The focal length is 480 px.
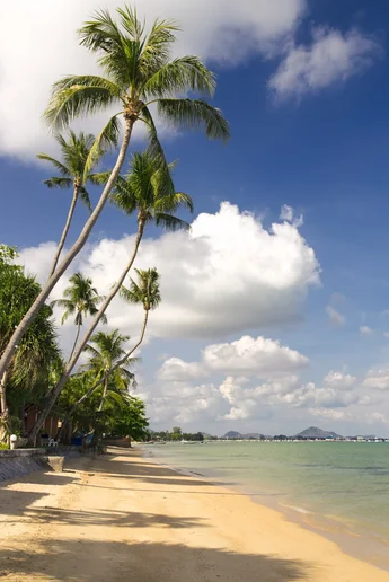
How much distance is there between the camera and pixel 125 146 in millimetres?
14130

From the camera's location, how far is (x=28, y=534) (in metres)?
7.20

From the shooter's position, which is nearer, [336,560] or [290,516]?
[336,560]

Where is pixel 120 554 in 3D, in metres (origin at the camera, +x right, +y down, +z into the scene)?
(-1.07, 3.76, 6.95)

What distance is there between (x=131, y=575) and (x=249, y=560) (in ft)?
8.28

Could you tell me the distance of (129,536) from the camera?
840 centimetres

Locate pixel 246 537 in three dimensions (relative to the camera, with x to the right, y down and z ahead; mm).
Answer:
(1042, 4964, 9854)

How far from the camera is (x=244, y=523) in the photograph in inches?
457

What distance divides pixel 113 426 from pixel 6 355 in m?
41.6

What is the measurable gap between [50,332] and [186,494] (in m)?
8.46

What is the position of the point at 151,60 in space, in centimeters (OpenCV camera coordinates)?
(-127, -684, 1398)

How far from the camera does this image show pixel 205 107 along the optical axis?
572 inches

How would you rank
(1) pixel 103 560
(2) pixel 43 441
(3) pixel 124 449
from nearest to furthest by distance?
(1) pixel 103 560
(2) pixel 43 441
(3) pixel 124 449

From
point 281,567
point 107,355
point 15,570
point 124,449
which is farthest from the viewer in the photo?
point 124,449

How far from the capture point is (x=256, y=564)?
7.48 m

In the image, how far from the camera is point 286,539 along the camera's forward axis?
1016 centimetres

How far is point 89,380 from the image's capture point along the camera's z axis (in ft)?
148

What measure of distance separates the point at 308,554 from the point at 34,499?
6007 mm

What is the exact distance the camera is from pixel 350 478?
30377 mm

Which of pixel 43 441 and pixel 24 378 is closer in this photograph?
pixel 24 378

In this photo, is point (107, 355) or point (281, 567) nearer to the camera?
point (281, 567)

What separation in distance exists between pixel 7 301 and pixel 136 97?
982 cm

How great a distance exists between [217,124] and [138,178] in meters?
8.31
